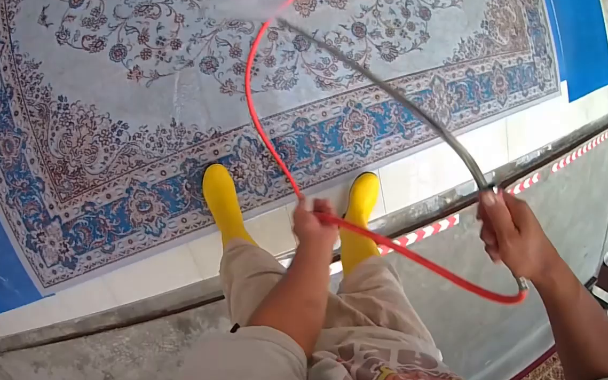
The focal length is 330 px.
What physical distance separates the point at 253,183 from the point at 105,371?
3.876 ft

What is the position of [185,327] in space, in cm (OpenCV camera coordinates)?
(-48.7, 56.8, 121.6)

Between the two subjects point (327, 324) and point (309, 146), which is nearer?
point (327, 324)

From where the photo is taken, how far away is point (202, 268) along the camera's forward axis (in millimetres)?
1207

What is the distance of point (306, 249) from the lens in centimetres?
54.5

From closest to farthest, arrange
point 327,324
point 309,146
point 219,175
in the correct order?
point 327,324, point 219,175, point 309,146

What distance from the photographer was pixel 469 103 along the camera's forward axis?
133.6cm

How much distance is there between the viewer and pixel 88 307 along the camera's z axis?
3.565 ft

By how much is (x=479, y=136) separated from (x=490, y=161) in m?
0.156

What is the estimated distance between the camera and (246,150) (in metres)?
1.126

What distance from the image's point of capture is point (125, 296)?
114.0cm

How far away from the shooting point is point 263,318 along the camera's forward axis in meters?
0.411

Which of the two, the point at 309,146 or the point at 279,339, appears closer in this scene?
the point at 279,339

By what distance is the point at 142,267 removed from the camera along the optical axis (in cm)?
113.9

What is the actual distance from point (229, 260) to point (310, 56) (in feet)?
2.459

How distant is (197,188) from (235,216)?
19.2cm

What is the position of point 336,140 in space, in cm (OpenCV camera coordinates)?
(11.9, -18.1, 120.7)

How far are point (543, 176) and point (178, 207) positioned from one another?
193.7 centimetres

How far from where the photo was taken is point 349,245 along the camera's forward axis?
108.9cm

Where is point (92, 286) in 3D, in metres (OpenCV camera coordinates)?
(-0.872, 0.400, 1.115)

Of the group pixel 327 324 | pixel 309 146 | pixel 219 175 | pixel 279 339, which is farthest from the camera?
pixel 309 146

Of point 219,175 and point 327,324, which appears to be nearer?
point 327,324

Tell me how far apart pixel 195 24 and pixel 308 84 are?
1.478 feet
